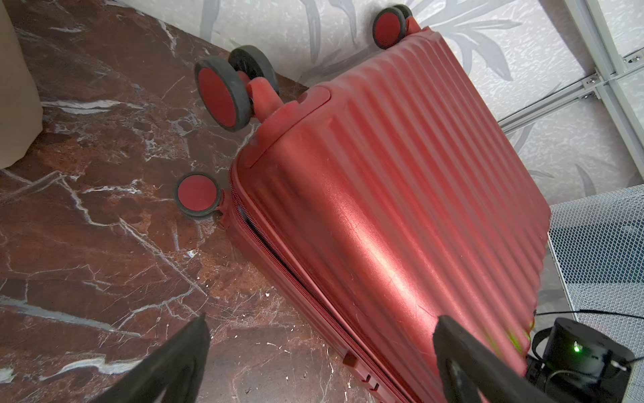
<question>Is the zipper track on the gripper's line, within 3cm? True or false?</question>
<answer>false</answer>
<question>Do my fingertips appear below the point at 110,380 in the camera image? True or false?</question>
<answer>False.</answer>
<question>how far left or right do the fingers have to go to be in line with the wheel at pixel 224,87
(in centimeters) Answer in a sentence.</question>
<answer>Relative to the jaws, the side-to-side position of the wheel at pixel 224,87 is 7.2cm to the left.</answer>
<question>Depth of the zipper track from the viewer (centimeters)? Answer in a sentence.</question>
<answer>The distance from the camera to the zipper track comes out to 21.9cm.</answer>
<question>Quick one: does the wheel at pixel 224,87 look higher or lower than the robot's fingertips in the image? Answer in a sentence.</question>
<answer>The wheel at pixel 224,87 is higher in the image.</answer>
